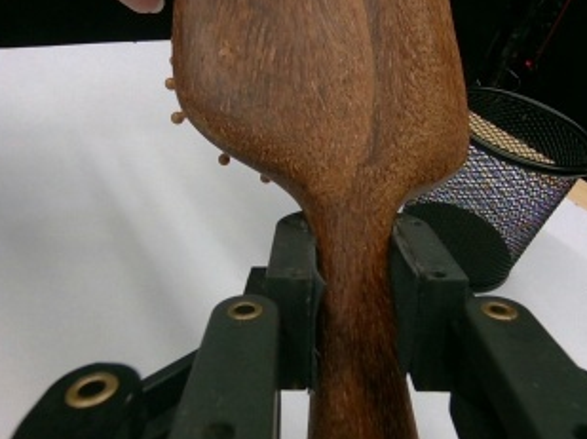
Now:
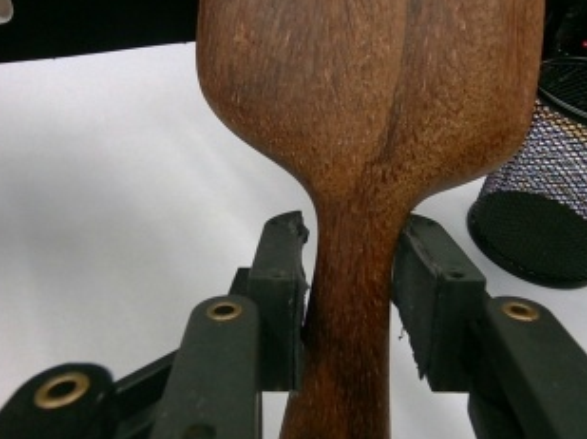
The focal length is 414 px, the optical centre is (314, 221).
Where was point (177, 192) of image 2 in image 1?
[121, 193]
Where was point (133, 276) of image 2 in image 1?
[74, 274]
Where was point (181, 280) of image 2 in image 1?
[123, 279]
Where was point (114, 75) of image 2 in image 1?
[58, 70]
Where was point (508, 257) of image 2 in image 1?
hidden
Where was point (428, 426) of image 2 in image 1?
hidden
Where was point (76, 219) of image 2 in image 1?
[15, 217]
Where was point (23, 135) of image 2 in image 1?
out of view
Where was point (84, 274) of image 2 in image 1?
[22, 272]
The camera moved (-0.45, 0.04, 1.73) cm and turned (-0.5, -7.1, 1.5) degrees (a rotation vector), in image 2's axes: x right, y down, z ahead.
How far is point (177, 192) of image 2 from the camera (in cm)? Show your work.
Same point in image 1: (121, 193)
Lens distortion: small
With the camera's turn undone = (121, 193) rotated by (0.5, 7.1, -1.5) degrees = (180, 195)
Disparity in x = 180 - 177 = 3 px, too small to triangulate
Depth by eye: about 26.1 cm
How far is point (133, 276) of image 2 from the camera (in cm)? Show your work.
Same point in image 1: (74, 274)
Lens distortion: small
With the camera's turn undone = (74, 274) rotated by (0.5, 7.1, -1.5) degrees = (140, 272)
Disparity in x = 140 - 133 = 7 px, too small to triangulate
Depth by eye: about 21.0 cm
